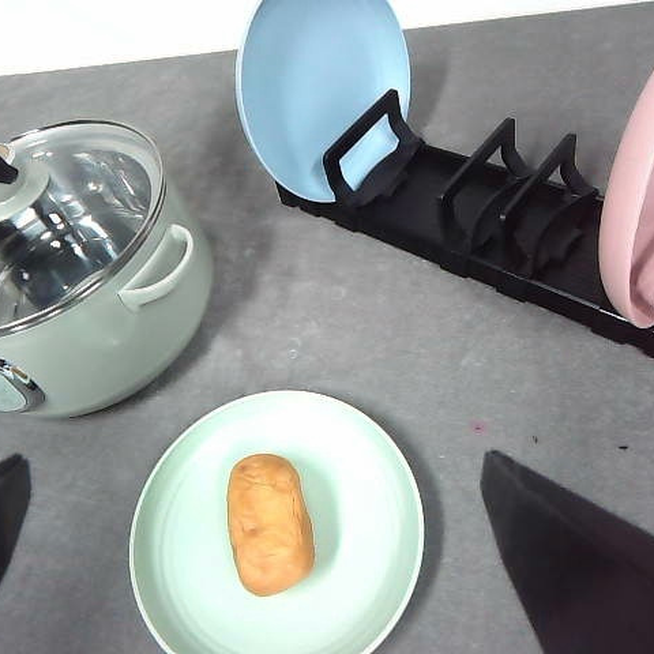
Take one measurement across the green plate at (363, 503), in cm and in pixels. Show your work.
Real span ≈ 19.8 cm
Edge pixels: (134, 522), (423, 522)
Apparent span = 423 − 134 = 289 px
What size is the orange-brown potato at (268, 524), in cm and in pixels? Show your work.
Real span ≈ 8.5 cm
Edge pixels: (255, 456), (282, 591)
Apparent span = √((282 − 255)² + (591 − 456)²) = 138 px
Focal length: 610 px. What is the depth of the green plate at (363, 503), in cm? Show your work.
Depth = focal length × real span ÷ apparent span = 610 × 19.8 ÷ 289 = 41.8 cm
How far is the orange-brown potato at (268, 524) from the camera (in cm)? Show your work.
Depth = focal length × real span ÷ apparent span = 610 × 8.5 ÷ 138 = 37.6 cm
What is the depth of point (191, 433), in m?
0.471
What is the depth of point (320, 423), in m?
0.461
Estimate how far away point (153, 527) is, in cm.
44.1
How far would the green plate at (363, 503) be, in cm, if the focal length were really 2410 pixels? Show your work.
Depth = focal length × real span ÷ apparent span = 2410 × 19.8 ÷ 289 = 165.1 cm
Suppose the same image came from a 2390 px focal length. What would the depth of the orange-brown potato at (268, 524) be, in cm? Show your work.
Depth = focal length × real span ÷ apparent span = 2390 × 8.5 ÷ 138 = 147.2 cm
